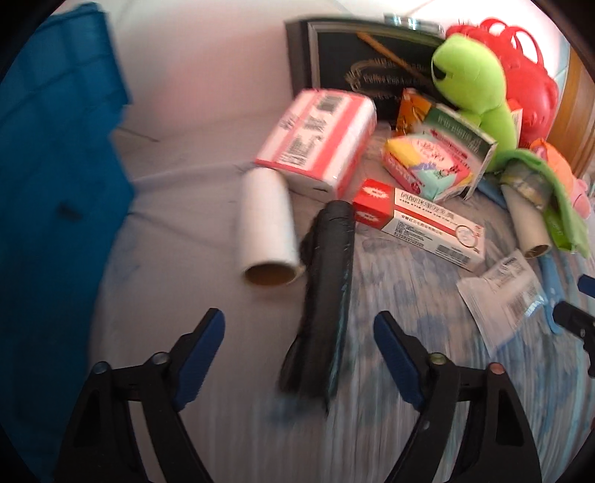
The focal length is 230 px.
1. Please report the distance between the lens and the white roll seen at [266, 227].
16 centimetres
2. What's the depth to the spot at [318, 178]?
18 centimetres
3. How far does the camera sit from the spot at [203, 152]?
30 centimetres
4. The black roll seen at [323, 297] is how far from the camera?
14 centimetres
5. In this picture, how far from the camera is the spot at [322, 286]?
14 centimetres
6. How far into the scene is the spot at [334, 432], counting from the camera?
11 centimetres
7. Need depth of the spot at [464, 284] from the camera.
16 centimetres
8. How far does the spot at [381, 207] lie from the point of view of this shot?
18 centimetres
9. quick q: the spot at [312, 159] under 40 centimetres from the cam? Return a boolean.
true
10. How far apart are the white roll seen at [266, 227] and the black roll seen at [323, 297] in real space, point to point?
6 centimetres
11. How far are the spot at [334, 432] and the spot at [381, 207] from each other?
18 centimetres
